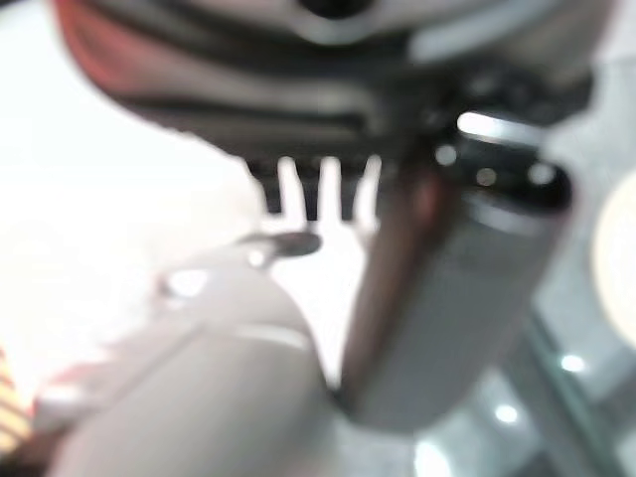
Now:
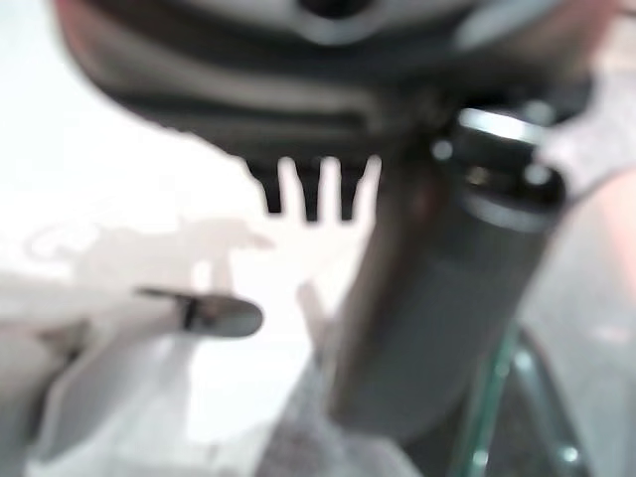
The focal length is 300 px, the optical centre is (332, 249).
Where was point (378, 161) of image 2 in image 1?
on the gripper
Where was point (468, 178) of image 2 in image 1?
on the gripper
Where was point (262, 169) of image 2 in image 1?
on the gripper
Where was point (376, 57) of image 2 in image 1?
on the gripper
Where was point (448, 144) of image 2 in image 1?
on the gripper
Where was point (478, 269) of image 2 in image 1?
on the gripper
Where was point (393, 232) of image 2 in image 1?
on the gripper
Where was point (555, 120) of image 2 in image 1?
on the gripper
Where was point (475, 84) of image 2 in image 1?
on the gripper
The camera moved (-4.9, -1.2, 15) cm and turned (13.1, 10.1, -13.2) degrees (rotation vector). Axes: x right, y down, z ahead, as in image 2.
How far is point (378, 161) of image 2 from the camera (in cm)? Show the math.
In image 1: it moves with the camera, so can't triangulate
Estimated depth ≈ 6.7 cm
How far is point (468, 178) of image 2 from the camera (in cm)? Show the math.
In image 1: it moves with the camera, so can't triangulate
Estimated depth ≈ 5.0 cm
